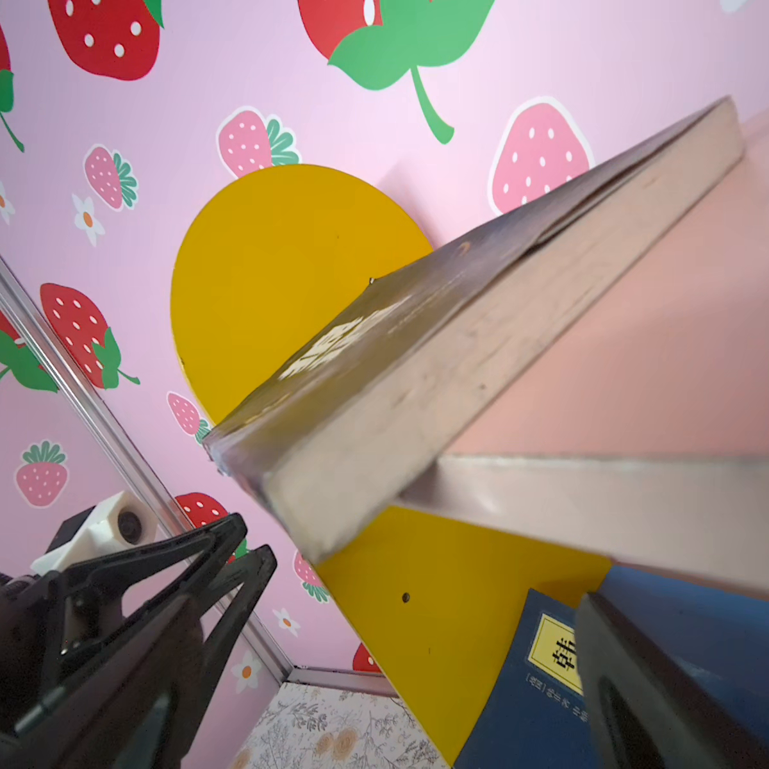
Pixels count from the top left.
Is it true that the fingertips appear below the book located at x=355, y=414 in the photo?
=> yes
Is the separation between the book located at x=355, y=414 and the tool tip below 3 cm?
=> no
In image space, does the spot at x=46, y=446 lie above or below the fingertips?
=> above
